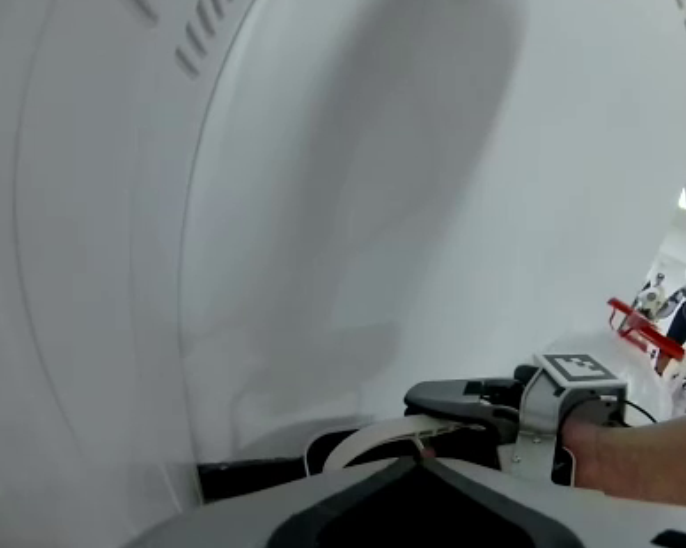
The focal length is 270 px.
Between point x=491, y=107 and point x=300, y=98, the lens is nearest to point x=300, y=98.
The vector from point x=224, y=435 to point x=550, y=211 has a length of 59.7 cm.
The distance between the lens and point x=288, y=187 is 25.8 cm.
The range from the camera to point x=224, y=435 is 33.2 cm.
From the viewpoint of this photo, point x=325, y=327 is 32.1 cm away.
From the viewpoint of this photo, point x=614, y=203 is 38.6 cm away.
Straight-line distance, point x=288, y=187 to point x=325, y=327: 16.0 cm.
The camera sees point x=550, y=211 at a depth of 34.9 cm.
